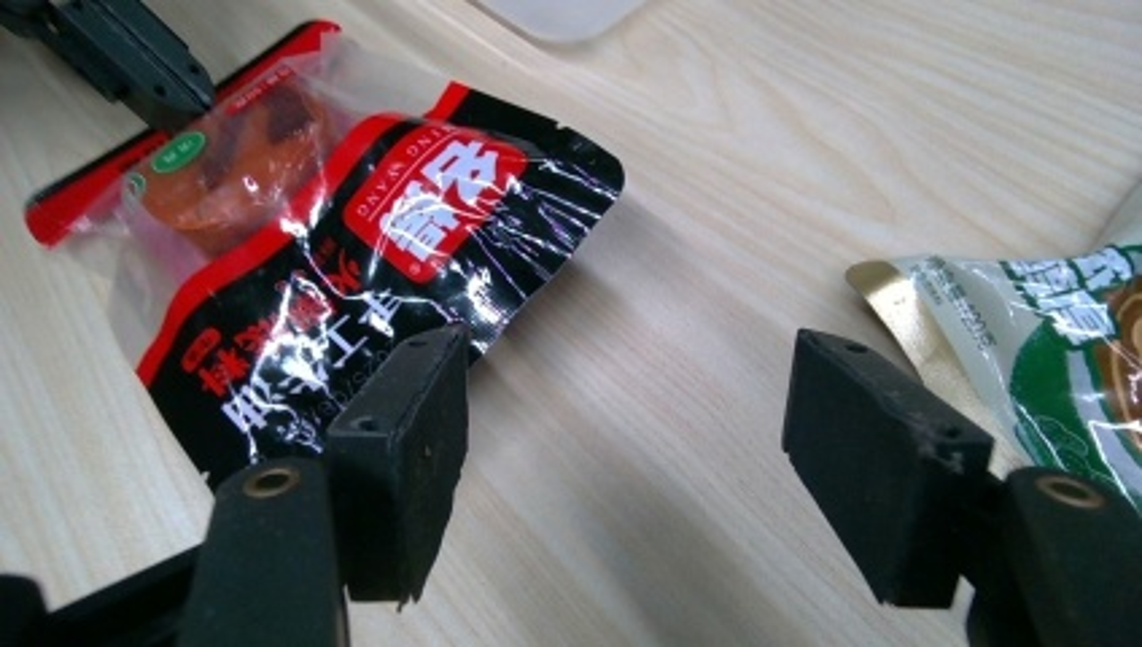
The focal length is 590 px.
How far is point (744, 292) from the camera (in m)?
0.161
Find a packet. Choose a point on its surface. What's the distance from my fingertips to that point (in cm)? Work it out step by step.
Where the fingertips would meet: at (616, 368), depth ≈ 11.2 cm
Packet: at (367, 208), depth ≈ 14.9 cm
Forward = object depth - fingertip depth = 14.9 - 11.2 = 3.7 cm
Right of the fingertips ≈ -6.1 cm
Down from the fingertips ≈ -3.8 cm
Total distance = sqrt(forward^2 + right^2 + down^2) = sqrt(3.7^2 + (-6.1)^2 + (-3.8)^2) = 8.1 cm
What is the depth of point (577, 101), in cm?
19.9
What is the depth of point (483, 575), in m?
0.135
